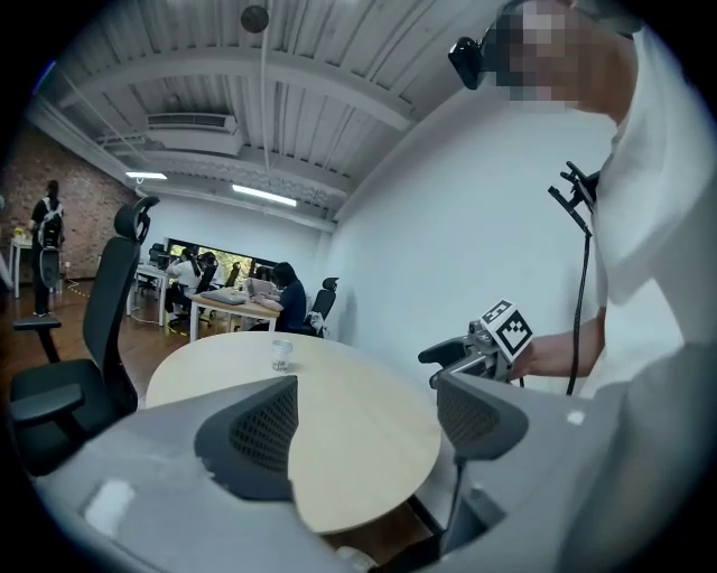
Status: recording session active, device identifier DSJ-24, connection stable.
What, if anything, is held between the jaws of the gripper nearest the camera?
Nothing; the jaws are empty.
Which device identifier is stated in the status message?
DSJ-24
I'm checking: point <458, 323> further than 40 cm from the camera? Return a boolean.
true
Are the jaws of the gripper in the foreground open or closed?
The jaws of the foreground gripper are open.
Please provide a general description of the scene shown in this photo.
The photo shows an office-like room with a white wall, a brick wall and a ceiling with exposed beams, seen through a wide-angle lens. A light wooden table with a rounded edge stands in front of the camera, with a black office chair to its left and a person in white to its right. Other people are sitting at desks or standing in the background.
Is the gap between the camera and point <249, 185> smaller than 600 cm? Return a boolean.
true
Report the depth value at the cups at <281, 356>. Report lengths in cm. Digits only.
53.3
